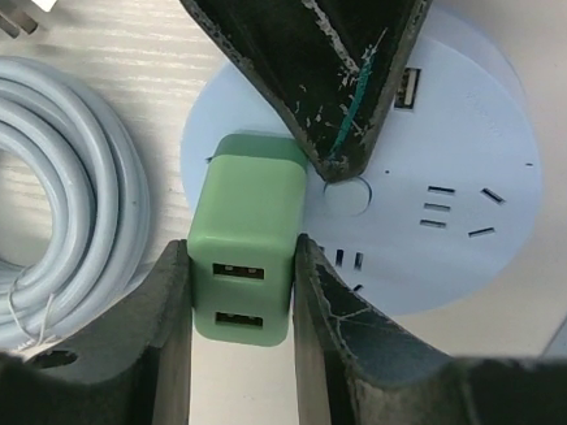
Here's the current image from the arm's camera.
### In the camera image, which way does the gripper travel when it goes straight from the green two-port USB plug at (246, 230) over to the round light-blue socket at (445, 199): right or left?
right

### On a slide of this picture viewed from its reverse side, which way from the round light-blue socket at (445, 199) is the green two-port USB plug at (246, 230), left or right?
right

